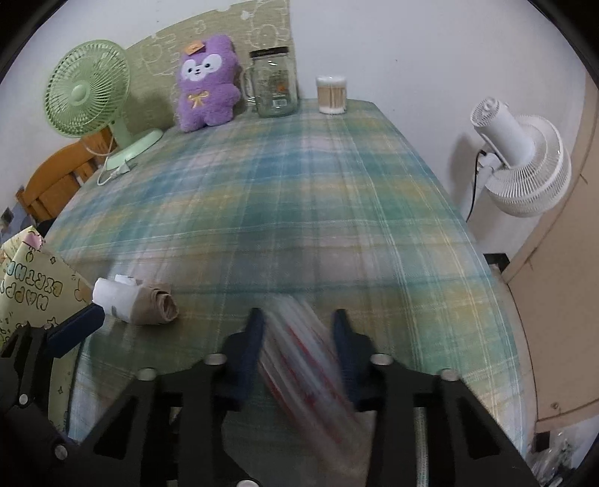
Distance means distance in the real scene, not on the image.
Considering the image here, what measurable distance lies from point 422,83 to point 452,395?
1.994ft

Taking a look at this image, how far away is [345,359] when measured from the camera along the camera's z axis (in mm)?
85

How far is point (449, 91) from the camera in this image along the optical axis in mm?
364

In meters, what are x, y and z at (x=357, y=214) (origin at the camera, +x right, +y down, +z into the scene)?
(0.050, -0.037, 0.186)

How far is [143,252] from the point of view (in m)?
0.185

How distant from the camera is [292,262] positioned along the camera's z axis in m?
0.162

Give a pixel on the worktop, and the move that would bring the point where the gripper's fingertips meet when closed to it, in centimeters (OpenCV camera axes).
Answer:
(300, 180), offset (0.1, -11.5, 9.4)

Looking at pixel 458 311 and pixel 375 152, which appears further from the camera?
pixel 375 152

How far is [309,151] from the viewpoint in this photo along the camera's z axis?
26.4 centimetres

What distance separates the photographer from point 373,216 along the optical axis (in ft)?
0.599

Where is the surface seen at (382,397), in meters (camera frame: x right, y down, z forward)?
(0.027, 0.044, 0.061)

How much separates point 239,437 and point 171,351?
0.230 ft

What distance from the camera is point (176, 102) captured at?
1.385ft

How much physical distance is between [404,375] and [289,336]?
0.075 metres

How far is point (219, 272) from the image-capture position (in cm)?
16.2

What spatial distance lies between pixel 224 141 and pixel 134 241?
0.216 metres

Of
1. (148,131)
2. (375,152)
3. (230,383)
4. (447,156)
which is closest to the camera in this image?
(230,383)

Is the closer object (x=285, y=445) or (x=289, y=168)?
(x=285, y=445)
